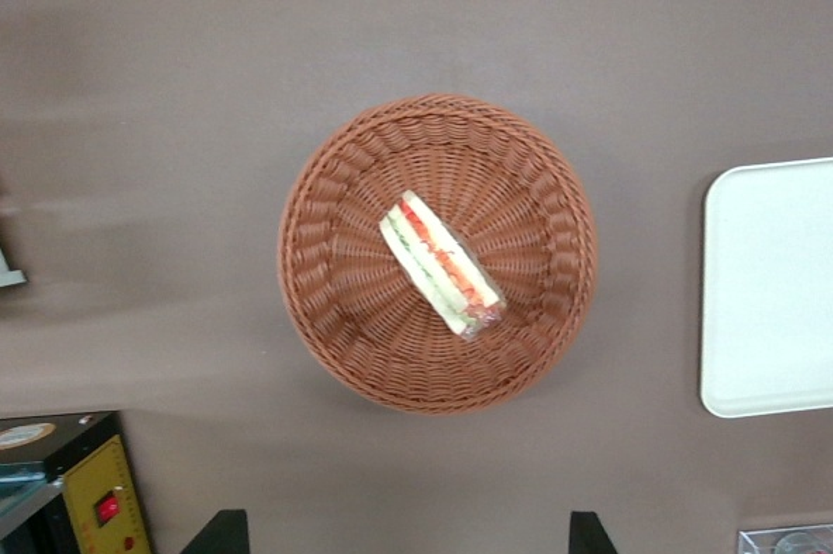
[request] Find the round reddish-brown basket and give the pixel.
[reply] 338,311
